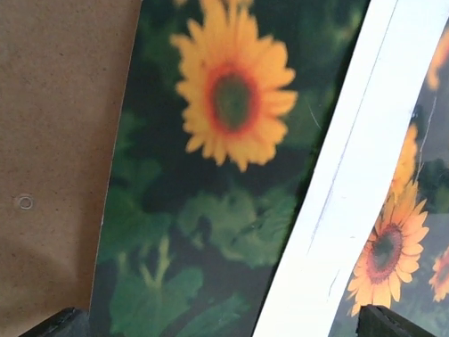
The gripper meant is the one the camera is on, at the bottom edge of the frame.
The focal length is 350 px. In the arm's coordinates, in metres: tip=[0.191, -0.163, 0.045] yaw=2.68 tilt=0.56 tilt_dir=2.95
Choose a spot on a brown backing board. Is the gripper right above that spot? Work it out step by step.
Brown backing board: pixel (62, 40)
Going straight down, the gripper lands at: (173, 273)
Error right in the image ≈ -0.026 m
Error up in the image ≈ 0.075 m
Image right, in the arm's axes = (cos(yaw), sin(yaw)) = (cos(2.68), sin(2.68)) = (-0.895, 0.445)
Image up, in the arm's axes = (-sin(yaw), cos(yaw)) = (-0.445, -0.895)
Move = error right × image right + error up × image up = -0.026 × (-0.895, 0.445) + 0.075 × (-0.445, -0.895) = (-0.010, -0.079) m
Goal = tip + move = (0.191, -0.163) + (-0.010, -0.079) = (0.181, -0.242) m
Length of the move = √((-0.010)² + (-0.079)²) = 0.080 m
Lined up (within 0.02 m)? 0.080 ≥ 0.02, so no
